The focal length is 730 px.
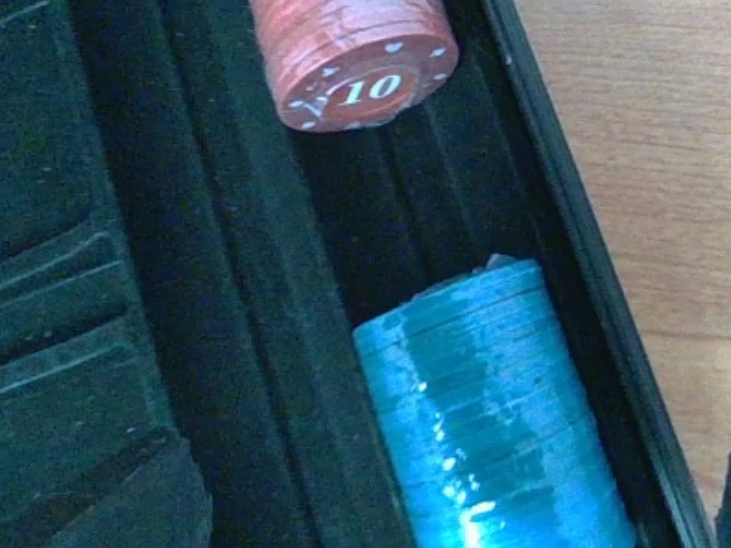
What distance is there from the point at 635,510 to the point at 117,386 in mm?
122

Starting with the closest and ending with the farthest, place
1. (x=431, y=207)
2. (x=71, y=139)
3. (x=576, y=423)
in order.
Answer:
1. (x=576, y=423)
2. (x=431, y=207)
3. (x=71, y=139)

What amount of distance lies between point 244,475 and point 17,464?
0.066m

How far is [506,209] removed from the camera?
0.146 m

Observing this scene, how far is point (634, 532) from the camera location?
0.124 meters

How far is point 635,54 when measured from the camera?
156 millimetres

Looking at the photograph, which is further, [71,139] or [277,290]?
[71,139]

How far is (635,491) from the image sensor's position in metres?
0.128

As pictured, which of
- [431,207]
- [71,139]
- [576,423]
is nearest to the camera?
[576,423]

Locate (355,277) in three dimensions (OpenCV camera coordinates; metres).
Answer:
(-0.002, 0.001, 0.159)

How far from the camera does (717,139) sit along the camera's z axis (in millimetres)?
151

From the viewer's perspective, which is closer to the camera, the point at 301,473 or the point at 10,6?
the point at 301,473

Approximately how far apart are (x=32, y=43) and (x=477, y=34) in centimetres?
12.4

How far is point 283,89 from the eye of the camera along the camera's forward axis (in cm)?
13.5

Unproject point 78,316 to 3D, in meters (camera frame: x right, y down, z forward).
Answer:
(-0.068, 0.010, 0.184)

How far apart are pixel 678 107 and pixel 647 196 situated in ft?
0.070

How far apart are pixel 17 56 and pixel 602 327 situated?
0.166 meters

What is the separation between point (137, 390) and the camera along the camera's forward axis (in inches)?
7.20

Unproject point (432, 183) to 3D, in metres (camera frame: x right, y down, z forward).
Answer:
(0.015, -0.019, 0.154)

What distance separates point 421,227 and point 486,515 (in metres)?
0.061

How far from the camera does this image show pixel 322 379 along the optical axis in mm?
159

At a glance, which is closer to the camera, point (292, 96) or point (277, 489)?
point (292, 96)

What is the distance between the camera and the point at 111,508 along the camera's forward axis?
76 millimetres
